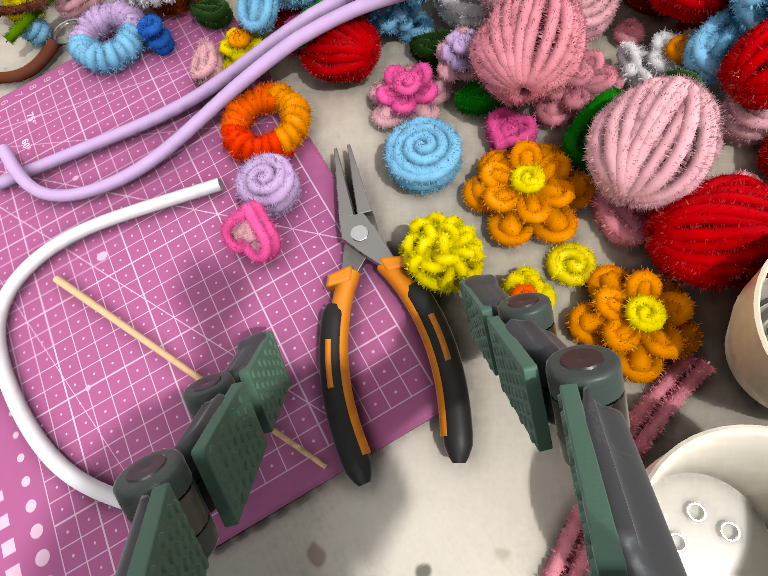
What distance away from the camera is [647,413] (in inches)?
7.14

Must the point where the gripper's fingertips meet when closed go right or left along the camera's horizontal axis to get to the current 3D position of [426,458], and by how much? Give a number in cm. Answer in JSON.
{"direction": "right", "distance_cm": 2.1}

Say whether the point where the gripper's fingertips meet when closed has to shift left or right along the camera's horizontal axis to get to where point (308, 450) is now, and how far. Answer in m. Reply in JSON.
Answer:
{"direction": "left", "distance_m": 0.027}

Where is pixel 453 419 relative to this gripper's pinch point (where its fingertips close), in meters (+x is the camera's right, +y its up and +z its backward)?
(0.030, -0.026, -0.013)

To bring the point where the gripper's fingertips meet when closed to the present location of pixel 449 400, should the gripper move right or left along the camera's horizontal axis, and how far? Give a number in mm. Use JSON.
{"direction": "right", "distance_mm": 29}

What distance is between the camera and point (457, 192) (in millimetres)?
231

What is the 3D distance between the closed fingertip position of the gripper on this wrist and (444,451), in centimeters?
5.5

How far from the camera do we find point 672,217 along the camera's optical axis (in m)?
0.176

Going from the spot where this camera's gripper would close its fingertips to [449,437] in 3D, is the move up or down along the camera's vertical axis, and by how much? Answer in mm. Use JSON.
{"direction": "down", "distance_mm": 33}

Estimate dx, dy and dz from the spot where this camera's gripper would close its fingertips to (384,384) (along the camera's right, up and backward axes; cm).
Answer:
(0.4, -1.7, -3.3)

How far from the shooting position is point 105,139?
0.265 metres

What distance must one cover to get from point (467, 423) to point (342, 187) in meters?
0.121

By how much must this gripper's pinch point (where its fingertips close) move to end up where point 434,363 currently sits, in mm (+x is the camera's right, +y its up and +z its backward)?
(24, -7, -23)

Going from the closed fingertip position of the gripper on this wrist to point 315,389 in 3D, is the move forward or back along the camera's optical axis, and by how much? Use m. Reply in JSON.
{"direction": "forward", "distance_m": 0.036}

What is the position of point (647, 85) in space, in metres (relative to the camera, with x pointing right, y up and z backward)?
(0.099, 0.076, -0.181)

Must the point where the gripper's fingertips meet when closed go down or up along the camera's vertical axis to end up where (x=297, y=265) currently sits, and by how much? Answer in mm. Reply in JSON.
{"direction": "up", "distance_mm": 34}

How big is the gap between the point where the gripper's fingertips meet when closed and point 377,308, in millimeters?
47

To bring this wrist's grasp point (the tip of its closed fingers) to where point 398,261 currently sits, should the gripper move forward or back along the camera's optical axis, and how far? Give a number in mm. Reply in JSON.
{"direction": "forward", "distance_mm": 38}
